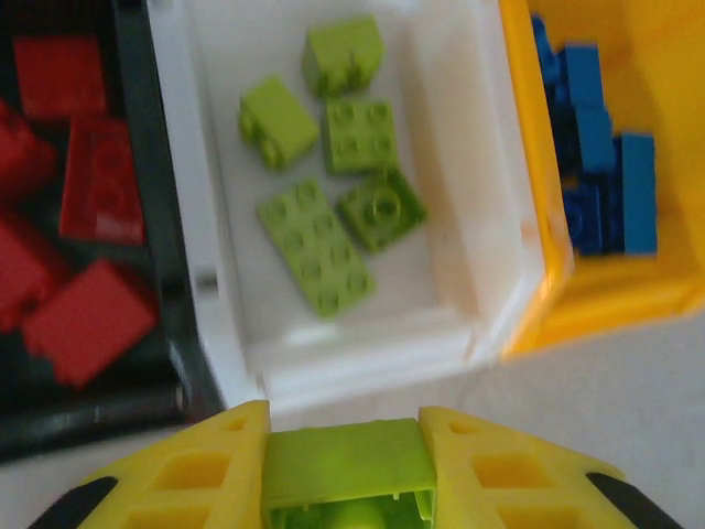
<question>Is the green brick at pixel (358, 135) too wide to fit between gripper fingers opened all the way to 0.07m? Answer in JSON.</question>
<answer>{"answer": false}</answer>
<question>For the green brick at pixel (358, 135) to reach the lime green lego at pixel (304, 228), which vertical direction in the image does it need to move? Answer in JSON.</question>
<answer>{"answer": "down"}</answer>
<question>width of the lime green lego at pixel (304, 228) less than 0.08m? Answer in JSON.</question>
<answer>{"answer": true}</answer>
